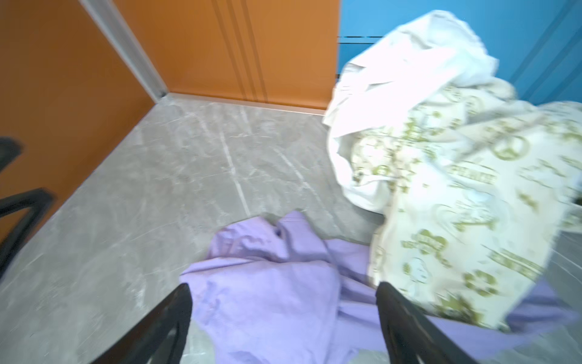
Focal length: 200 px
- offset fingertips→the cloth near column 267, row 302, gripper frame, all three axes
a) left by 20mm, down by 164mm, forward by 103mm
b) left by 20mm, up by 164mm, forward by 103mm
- a
